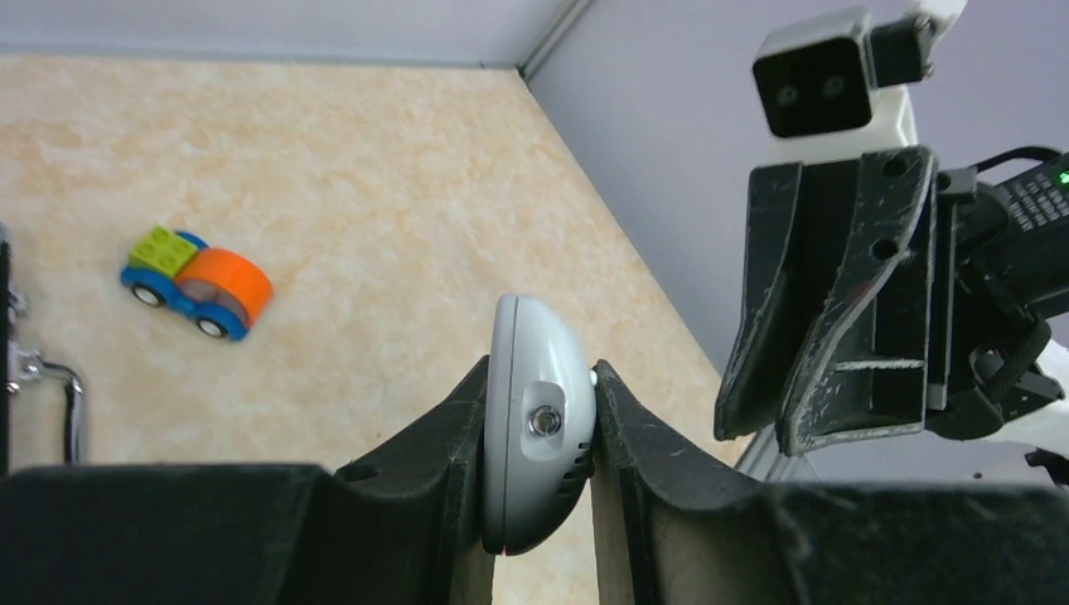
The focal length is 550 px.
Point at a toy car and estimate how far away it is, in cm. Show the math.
Location: (183, 276)
Edges: (182, 313), (214, 248)
Span in the image = sqrt((214 - 182)^2 + (313 - 248)^2) = 72 px
Actual span: about 5.6 cm
Depth = focal length * actual span / span in the image = 550 * 5.6 / 72 = 42.8 cm
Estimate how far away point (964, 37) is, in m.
0.61
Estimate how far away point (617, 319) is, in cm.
76.1
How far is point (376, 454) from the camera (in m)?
0.08
